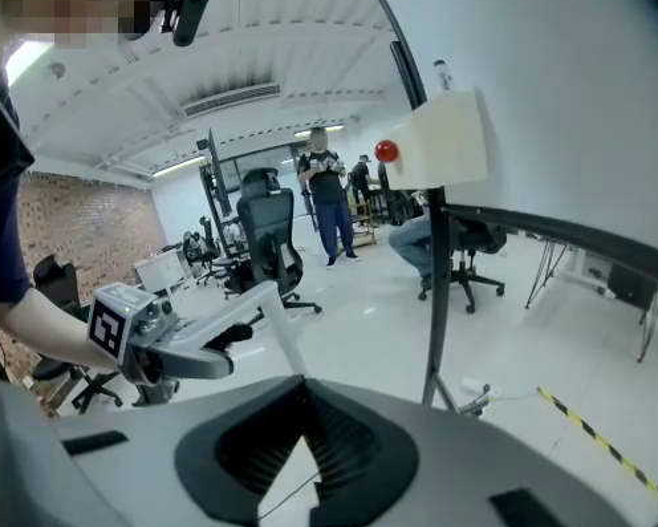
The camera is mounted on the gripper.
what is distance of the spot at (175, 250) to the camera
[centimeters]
About 371.5 centimeters.
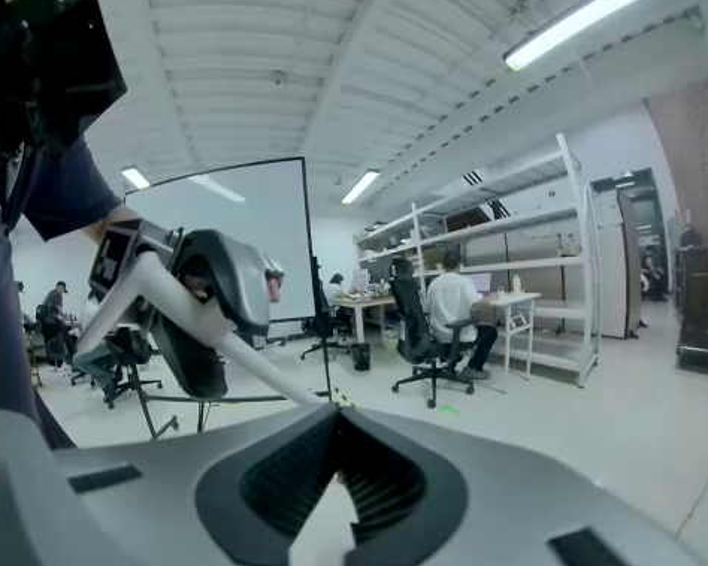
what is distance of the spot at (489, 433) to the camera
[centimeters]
About 113.0 centimeters.
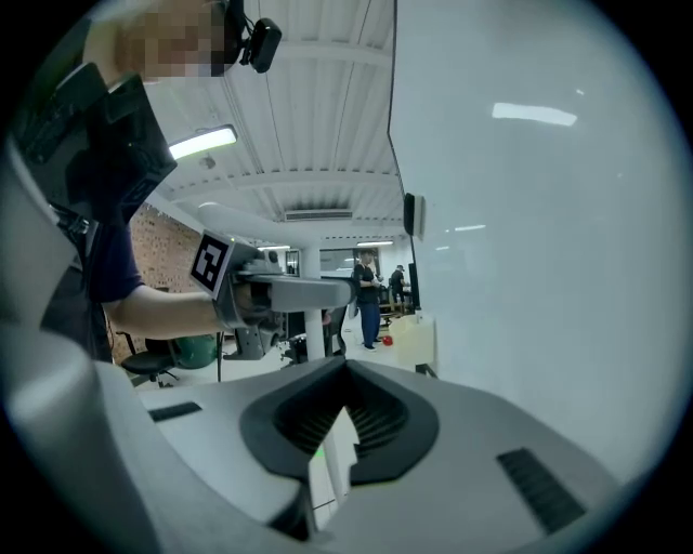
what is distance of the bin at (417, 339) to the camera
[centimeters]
About 36.6 centimeters.
